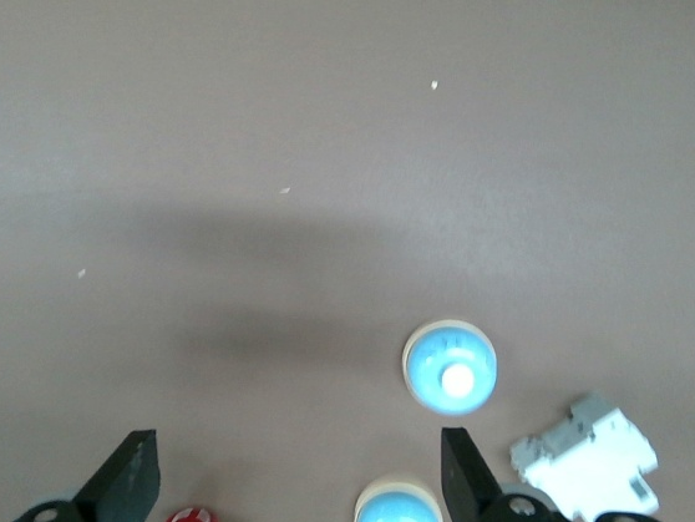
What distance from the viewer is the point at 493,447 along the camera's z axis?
35.0cm

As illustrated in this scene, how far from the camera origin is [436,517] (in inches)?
13.39

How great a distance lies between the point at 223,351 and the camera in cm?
35.4

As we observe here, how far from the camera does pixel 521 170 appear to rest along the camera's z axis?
1.106 ft

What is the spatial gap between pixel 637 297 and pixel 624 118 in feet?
0.40

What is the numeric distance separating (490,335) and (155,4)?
33.9 cm

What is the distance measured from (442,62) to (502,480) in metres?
0.30

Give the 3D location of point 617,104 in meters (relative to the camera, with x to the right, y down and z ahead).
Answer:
(0.183, -0.107, 0.331)

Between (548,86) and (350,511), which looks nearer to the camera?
(548,86)

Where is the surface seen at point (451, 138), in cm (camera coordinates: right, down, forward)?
(7.2, -8.5, 33.8)

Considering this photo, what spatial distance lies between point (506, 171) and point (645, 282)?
4.83 inches

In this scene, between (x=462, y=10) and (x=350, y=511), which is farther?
(x=350, y=511)

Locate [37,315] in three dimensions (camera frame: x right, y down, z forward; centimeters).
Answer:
(-23.7, 4.2, 35.8)

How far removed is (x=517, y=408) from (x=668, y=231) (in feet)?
0.52

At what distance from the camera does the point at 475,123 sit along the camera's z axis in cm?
33.6

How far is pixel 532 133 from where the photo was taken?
0.34 m

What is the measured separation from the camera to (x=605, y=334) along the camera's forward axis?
13.43 inches

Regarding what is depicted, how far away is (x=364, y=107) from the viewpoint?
33.9 cm

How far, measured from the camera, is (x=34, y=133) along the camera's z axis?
1.149 ft
